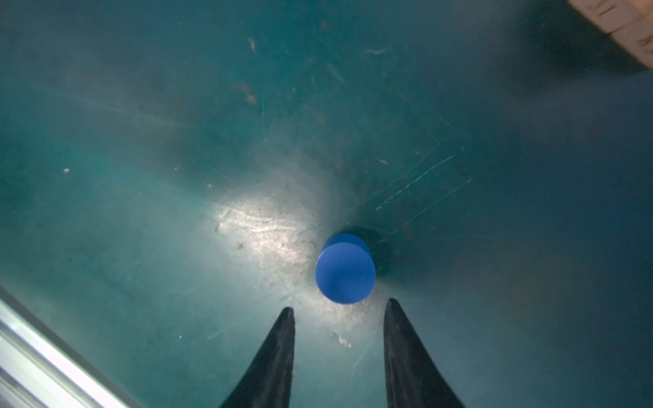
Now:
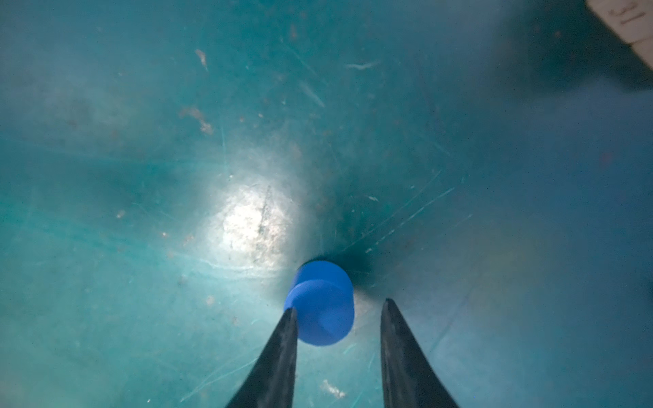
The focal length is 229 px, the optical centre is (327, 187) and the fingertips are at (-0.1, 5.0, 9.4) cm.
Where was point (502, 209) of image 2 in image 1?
[499, 176]
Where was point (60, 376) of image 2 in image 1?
[112, 307]
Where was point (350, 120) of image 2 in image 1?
[366, 95]
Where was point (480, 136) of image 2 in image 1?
[477, 110]
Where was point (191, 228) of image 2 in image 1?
[231, 182]
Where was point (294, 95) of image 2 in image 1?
[322, 74]
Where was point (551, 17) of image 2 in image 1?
[539, 13]
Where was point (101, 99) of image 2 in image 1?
[173, 74]
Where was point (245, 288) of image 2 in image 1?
[270, 237]
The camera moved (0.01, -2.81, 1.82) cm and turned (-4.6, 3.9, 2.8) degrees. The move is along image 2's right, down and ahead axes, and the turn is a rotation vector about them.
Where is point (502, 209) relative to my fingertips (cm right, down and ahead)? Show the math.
Same point in image 1: (499, 176)
Lens distortion: small
Corrected for the turn = (499, 176) rotated by (4.6, -3.9, -2.8) degrees = (476, 151)
Disparity in y = 151 − 209 = -58 px
Pixels from centre = 151 − 187 = -36 px
Depth = (focal length × move down − pixels from centre × move ahead) ÷ disparity = (229 × (-2.81) − (-36) × 1.82) ÷ (-58) = (-643.49 − (-65.52)) ÷ (-58) = -577.97 ÷ (-58) = 10.0 cm
Right of the camera = (x − centre x) × depth ÷ focal length = (502 − 327) × 10.0 ÷ 229 = 7.6 cm
Down from the camera = (y − centre y) × depth ÷ focal length = (209 − 187) × 10.0 ÷ 229 = 1.0 cm
From the fingertips = (right, down, depth) − fingertips = (7.6, 1.0, 10.0) − (-0.1, 5.0, 9.4) = (7.7, -4.0, 0.6) cm
Between the fingers? no
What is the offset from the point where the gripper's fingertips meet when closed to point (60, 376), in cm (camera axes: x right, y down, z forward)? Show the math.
Same point in image 1: (112, 307)
Lens distortion: small
Corrected for the turn = (112, 307) rotated by (4.6, -3.9, -2.8) degrees = (97, 302)
Disparity in y = 302 − 376 = -74 px
Pixels from centre = 302 − 187 = 115 px
Depth = (focal length × move down − pixels from centre × move ahead) ÷ disparity = (229 × (-2.81) − 115 × 1.82) ÷ (-74) = (-643.49 − 209.3) ÷ (-74) = -852.79 ÷ (-74) = 11.5 cm
Right of the camera ≈ -13.4 cm
Down from the camera ≈ 8.9 cm
From the fingertips = (right, down, depth) − fingertips = (-13.4, 8.9, 11.5) − (-0.1, 5.0, 9.4) = (-13.3, 3.9, 2.1) cm
Between the fingers? no
